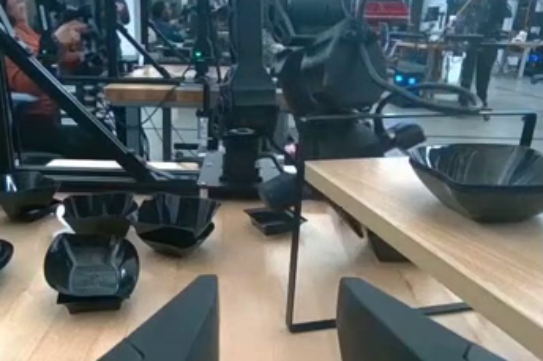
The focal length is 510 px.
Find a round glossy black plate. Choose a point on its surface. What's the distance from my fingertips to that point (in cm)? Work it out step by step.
Where the fingertips would meet: pixel (278, 311), depth: about 10.9 cm
Round glossy black plate: pixel (90, 265), depth: about 52.1 cm
Ahead = object depth - fingertip depth = 52.1 - 10.9 = 41.2 cm
Right of the fingertips: about -15.1 cm
Down from the fingertips: about 2.4 cm
Total distance = sqrt(ahead^2 + right^2 + down^2) = sqrt(41.2^2 + (-15.1)^2 + 2.4^2) = 43.9 cm
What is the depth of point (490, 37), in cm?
420.8
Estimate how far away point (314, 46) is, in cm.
48.7
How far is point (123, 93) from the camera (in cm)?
243.7
